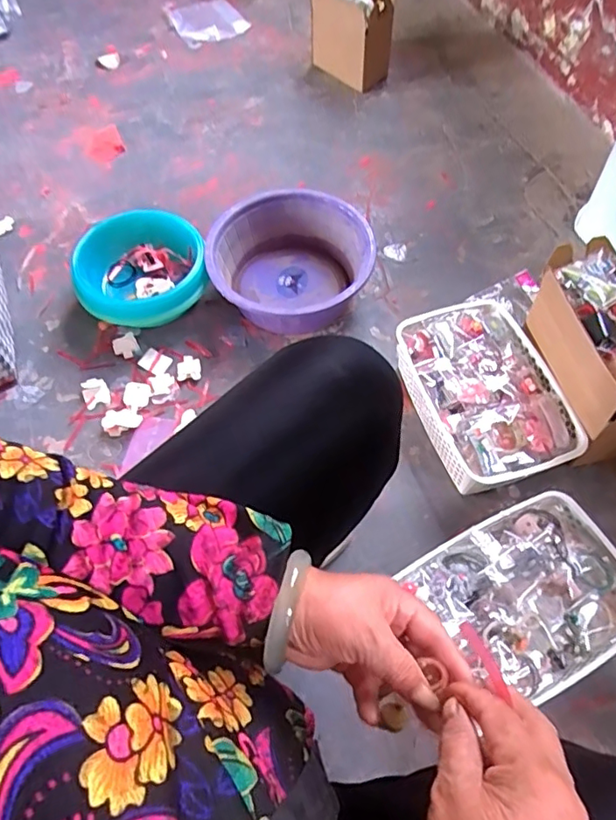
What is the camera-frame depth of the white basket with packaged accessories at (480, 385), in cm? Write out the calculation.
Edge pixels: (443, 307), (527, 477)
True size across the view ≈ 29.5 cm
Apparent size = √((527 − 443)² + (477 − 307)²) = 190 px
Focal length ≈ 540 px
Distance from the camera = focal length × true size ÷ apparent size = 540 × 29.5 ÷ 190 = 83.8 cm
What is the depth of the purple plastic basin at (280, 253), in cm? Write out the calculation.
Edge pixels: (204, 257), (376, 257)
True size across the view ≈ 30.6 cm
Apparent size = 376 − 204 = 172 px
Distance from the camera = focal length × true size ÷ apparent size = 540 × 30.6 ÷ 172 = 96.1 cm
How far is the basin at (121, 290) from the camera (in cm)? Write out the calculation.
Edge pixels: (70, 273), (207, 274)
True size across the view ≈ 24.6 cm
Apparent size = √((207 − 70)² + (274 − 273)²) = 137 px
Distance from the camera = focal length × true size ÷ apparent size = 540 × 24.6 ÷ 137 = 97.0 cm
